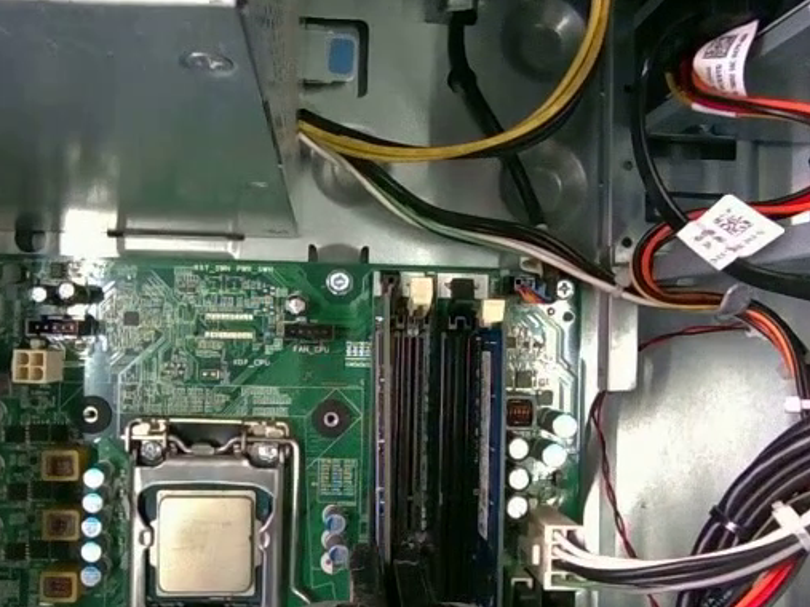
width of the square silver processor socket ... 1.2 inches
